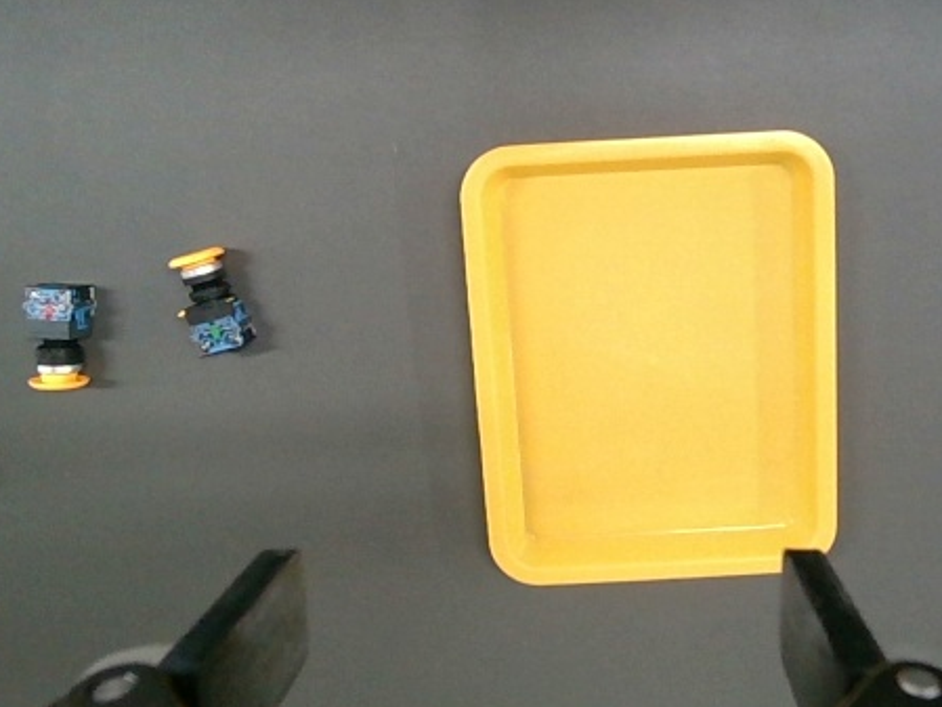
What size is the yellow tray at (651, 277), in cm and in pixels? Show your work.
Real size ≈ 33.4 cm
Edge pixels: (645, 138), (667, 578)
Apparent size = sqrt((667 - 645)^2 + (578 - 138)^2) = 441 px
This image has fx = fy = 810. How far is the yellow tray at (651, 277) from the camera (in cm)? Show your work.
Depth = focal length * real size / apparent size = 810 * 33.4 / 441 = 61.3 cm
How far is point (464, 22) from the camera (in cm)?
58.8
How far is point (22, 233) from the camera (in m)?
0.62
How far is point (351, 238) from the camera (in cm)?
61.4
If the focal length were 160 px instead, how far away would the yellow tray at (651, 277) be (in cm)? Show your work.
Depth = focal length * real size / apparent size = 160 * 33.4 / 441 = 12.1 cm
